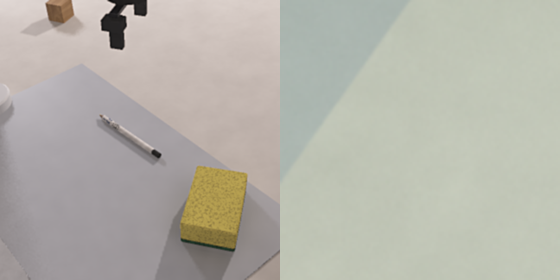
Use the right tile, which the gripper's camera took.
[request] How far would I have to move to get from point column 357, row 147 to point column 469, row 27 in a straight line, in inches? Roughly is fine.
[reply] 2 inches
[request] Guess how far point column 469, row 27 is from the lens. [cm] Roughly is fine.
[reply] 29 centimetres
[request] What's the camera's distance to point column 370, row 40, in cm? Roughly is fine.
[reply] 28 centimetres
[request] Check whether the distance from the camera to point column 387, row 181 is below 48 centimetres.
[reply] yes
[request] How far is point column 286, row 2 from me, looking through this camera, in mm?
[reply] 273 millimetres
